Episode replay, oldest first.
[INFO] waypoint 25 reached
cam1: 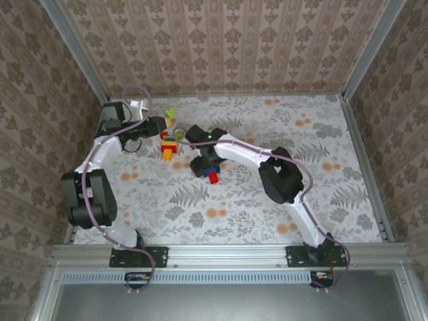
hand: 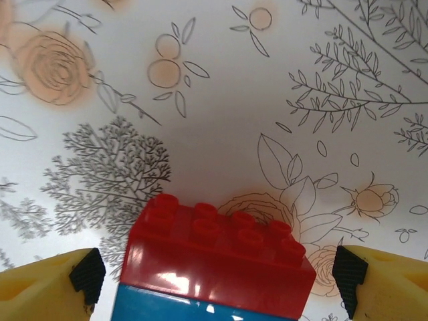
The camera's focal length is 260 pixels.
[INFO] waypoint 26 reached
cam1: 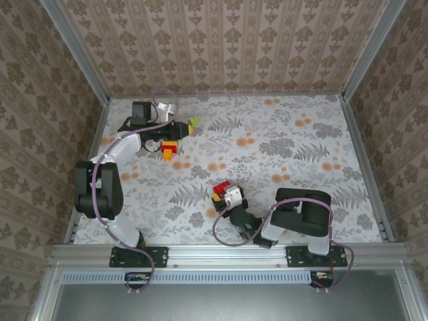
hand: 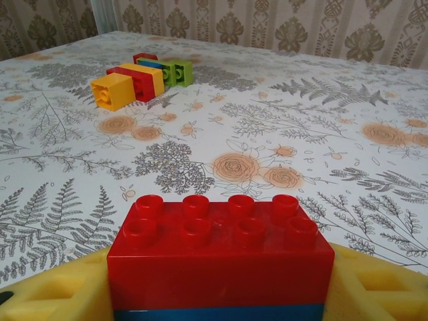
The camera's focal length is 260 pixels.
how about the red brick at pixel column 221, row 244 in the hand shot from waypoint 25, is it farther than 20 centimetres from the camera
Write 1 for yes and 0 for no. 0
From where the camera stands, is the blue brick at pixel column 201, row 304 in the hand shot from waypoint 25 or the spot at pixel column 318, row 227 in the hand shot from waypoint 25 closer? the blue brick at pixel column 201, row 304 in the hand shot from waypoint 25
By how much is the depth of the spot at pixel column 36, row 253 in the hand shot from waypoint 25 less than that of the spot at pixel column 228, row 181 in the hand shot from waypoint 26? 10.2 centimetres
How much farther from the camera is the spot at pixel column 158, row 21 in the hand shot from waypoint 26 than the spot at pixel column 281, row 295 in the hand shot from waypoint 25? 57.7 centimetres
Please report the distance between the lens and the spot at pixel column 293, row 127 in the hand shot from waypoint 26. 28.8 centimetres
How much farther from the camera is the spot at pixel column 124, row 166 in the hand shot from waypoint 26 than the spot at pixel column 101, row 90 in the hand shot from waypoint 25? 13.0 centimetres
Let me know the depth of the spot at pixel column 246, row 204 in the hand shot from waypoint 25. 11.4 centimetres
